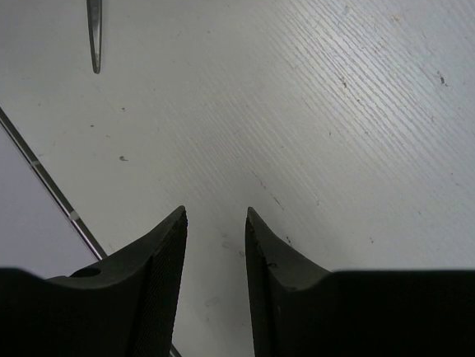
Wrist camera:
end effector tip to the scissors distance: 8.9 inches
